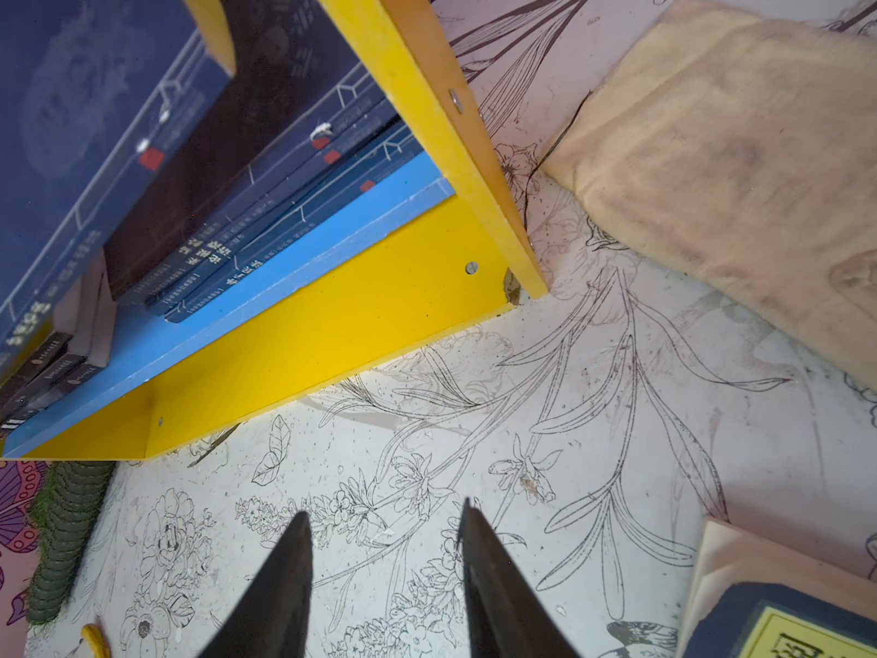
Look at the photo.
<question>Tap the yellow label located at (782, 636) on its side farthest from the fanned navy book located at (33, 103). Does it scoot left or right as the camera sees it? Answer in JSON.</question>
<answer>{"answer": "left"}</answer>
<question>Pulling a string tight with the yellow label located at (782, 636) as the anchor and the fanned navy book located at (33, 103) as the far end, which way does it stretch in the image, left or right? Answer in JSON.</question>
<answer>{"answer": "left"}</answer>
